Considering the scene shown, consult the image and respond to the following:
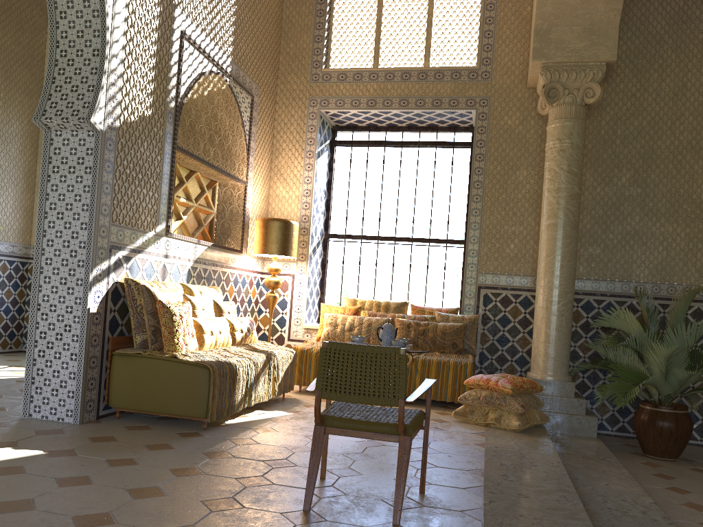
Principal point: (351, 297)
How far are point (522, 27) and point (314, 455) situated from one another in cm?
885

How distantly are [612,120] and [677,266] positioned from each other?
261cm

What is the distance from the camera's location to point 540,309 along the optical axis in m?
9.37

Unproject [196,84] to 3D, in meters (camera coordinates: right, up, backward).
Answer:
(-2.13, 2.92, -8.32)

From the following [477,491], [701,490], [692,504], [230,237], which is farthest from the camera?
[230,237]

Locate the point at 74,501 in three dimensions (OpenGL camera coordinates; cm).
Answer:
(-189, -139, -415)

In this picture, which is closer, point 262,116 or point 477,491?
point 477,491

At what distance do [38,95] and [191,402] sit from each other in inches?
359

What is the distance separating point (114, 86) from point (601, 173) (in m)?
7.52

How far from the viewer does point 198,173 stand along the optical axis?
9.14 metres

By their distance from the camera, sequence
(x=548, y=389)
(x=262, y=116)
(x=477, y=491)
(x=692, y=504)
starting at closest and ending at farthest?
(x=477, y=491)
(x=692, y=504)
(x=548, y=389)
(x=262, y=116)

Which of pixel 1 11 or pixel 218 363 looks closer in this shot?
pixel 218 363

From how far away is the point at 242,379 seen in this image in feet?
23.7

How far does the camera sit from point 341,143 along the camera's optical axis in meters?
12.0

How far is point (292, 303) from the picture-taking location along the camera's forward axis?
11136mm

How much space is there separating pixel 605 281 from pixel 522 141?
8.94 feet

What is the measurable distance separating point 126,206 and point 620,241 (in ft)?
24.9

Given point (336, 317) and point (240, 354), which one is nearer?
point (240, 354)

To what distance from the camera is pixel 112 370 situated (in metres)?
6.73

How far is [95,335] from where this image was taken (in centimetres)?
658

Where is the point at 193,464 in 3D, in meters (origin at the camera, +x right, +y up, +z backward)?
(-1.36, -1.44, -5.26)

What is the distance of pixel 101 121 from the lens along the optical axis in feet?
21.1

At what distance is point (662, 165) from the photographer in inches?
386
